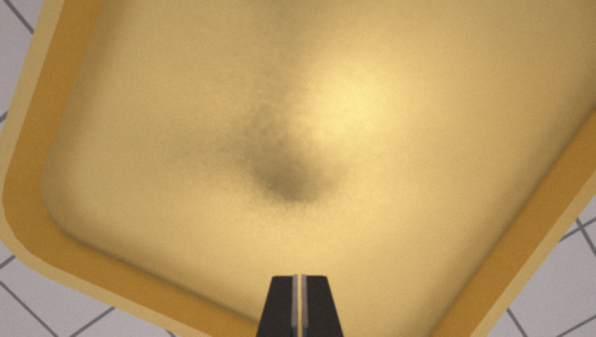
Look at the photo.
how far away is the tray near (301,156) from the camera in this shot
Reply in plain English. Measured from the camera, the tray near (301,156) is 5.9 in away.
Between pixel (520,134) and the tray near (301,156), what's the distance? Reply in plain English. From pixel (520,134) to the tray near (301,156) it is 4.0 in.
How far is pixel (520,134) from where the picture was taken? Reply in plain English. The photo places pixel (520,134) at a depth of 5.8 in.
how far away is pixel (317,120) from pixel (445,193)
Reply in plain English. The segment joining pixel (445,193) and pixel (317,120) has a length of 2.8 in.
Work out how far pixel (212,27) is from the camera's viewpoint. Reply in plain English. Pixel (212,27) is at a depth of 5.4 in.
